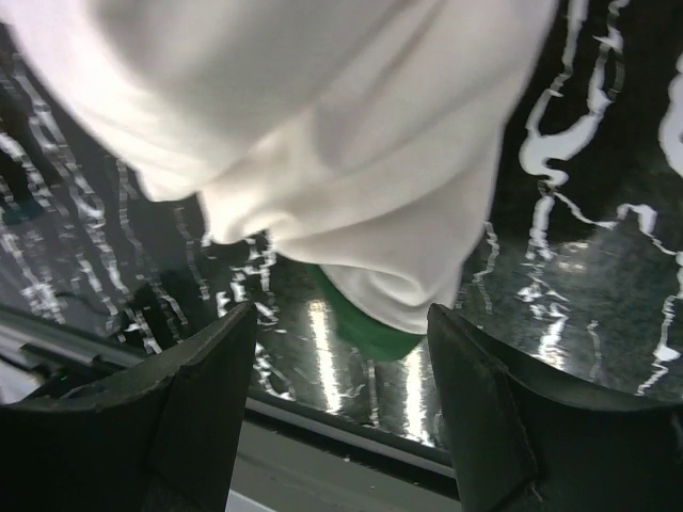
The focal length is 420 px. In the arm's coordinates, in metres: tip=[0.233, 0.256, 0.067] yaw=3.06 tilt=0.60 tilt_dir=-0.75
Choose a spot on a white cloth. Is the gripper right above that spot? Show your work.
White cloth: at (335, 125)
Where the gripper would land: (365, 287)
Gap right in the picture ~ 0.000 m
Gap up in the picture ~ 0.065 m
Picture right, in the arm's axes = (cos(yaw), sin(yaw)) = (cos(3.06), sin(3.06)) = (-0.997, 0.082)
Picture up, in the arm's axes = (-sin(yaw), cos(yaw)) = (-0.082, -0.997)
Move = gap right * picture right + gap up * picture up = 0.000 * (-0.997, 0.082) + 0.065 * (-0.082, -0.997) = (-0.005, -0.065) m
Target = tip + move = (0.233, 0.256) + (-0.005, -0.065) = (0.228, 0.191) m
Length of the move = sqrt((-0.005)**2 + (-0.065)**2) = 0.065 m
Lined up (within 0.02 m)? 0.065 >= 0.02, so no
